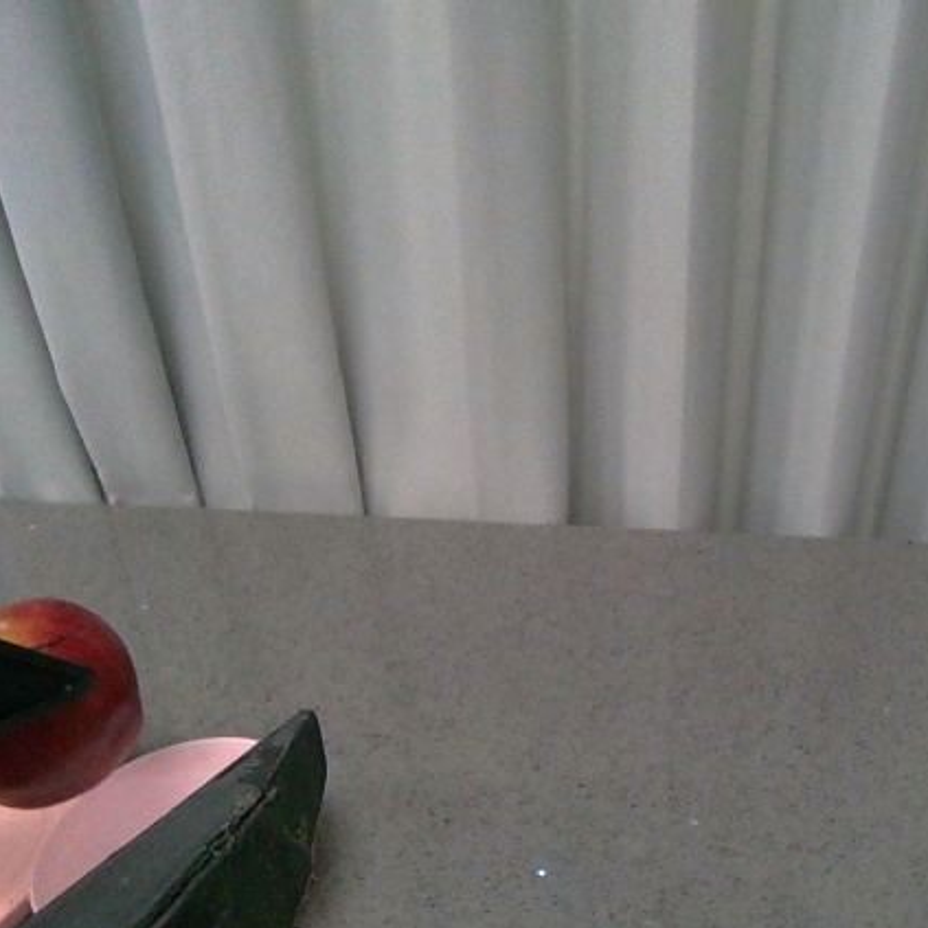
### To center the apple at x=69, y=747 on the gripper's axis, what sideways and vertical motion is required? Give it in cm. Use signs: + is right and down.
(-21.2, 16.9)

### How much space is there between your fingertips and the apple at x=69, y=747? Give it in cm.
32.2

